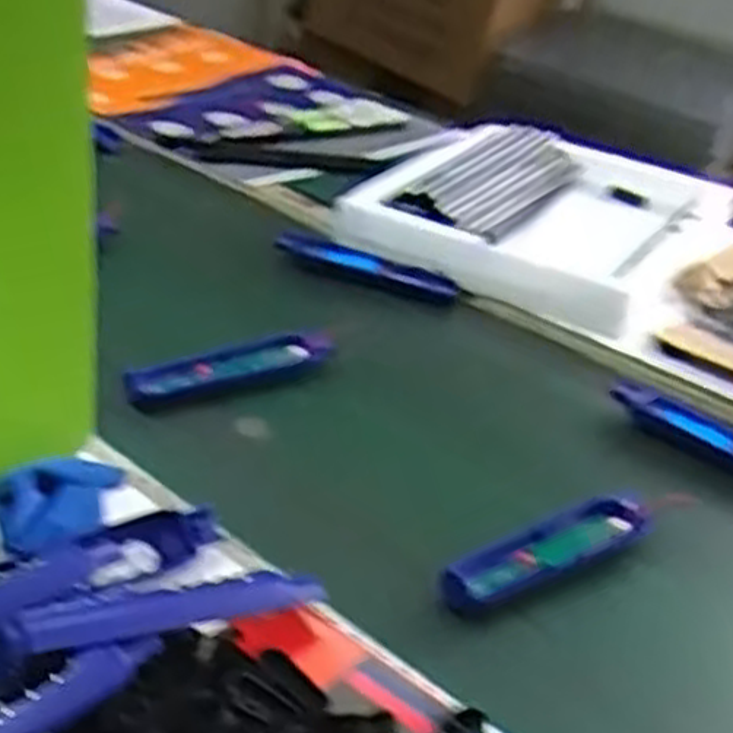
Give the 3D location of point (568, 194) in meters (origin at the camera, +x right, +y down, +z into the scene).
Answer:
(0.219, -0.186, 1.212)

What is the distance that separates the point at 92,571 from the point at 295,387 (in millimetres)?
286

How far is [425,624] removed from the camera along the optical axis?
613 mm

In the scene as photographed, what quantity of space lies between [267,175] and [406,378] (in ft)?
1.554

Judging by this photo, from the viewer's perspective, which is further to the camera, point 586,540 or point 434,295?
point 434,295

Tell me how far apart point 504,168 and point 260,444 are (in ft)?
1.903

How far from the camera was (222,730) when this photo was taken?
1.512 feet

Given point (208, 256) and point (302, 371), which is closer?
point (302, 371)

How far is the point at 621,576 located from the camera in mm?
675

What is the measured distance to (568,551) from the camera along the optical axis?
67.5 cm

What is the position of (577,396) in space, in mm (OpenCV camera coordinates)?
(164, 24, 854)

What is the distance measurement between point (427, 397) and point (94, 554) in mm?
334

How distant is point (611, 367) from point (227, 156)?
0.575m

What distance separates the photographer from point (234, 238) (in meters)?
1.041

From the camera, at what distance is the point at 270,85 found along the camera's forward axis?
1521 mm

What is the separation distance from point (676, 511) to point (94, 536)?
14.81 inches

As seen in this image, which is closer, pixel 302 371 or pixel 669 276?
pixel 302 371

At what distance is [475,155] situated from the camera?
4.012 ft

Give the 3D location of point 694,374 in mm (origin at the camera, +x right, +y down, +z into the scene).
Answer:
(272, 8, 921)

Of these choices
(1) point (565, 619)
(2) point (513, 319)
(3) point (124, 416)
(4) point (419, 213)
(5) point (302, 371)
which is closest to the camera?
(1) point (565, 619)

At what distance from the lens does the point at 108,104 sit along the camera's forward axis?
1.386m

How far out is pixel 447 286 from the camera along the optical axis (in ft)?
3.300

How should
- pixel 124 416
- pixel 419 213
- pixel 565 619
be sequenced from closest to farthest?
1. pixel 565 619
2. pixel 124 416
3. pixel 419 213
